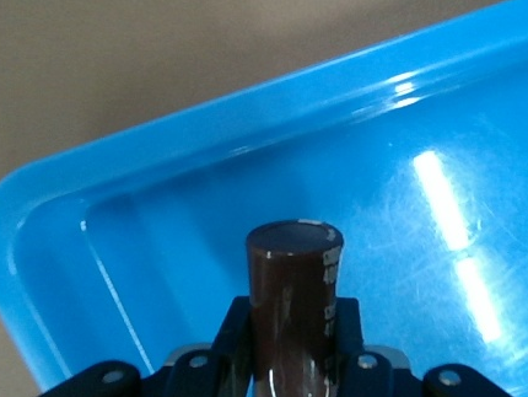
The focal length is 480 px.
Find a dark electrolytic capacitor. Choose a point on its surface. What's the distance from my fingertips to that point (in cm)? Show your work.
Where the fingertips would meet: pixel (294, 342), depth ≈ 16.4 cm
Dark electrolytic capacitor: pixel (291, 255), depth ≈ 13.4 cm
Forward = object depth - fingertip depth = 13.4 - 16.4 = -3.0 cm
Right of the fingertips ≈ 0.1 cm
Down from the fingertips ≈ -3.6 cm
Total distance = sqrt(forward^2 + right^2 + down^2) = sqrt((-3.0)^2 + 0.1^2 + (-3.6)^2) = 4.7 cm
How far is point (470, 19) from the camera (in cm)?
14.0
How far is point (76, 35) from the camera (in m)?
0.173
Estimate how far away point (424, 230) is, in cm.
19.0
